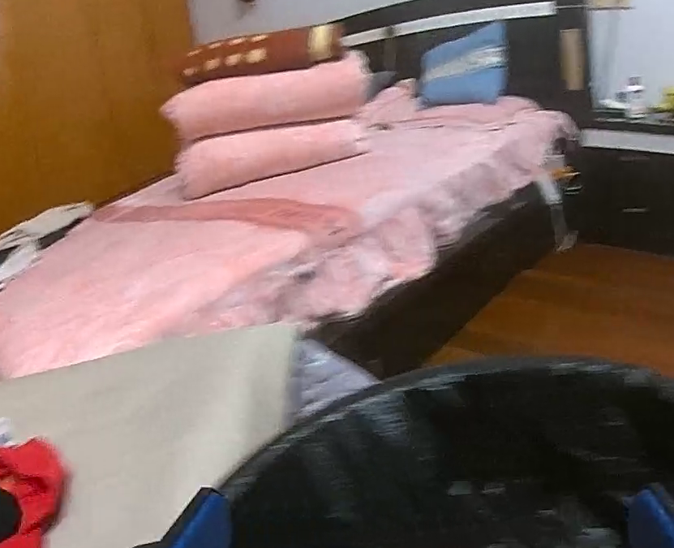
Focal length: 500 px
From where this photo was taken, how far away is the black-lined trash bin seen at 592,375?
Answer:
~0.9 feet
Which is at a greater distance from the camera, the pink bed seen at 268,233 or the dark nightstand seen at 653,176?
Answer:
the dark nightstand
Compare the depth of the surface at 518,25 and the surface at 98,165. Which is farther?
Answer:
the surface at 98,165
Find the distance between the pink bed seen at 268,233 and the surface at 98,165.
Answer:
~8.9 feet
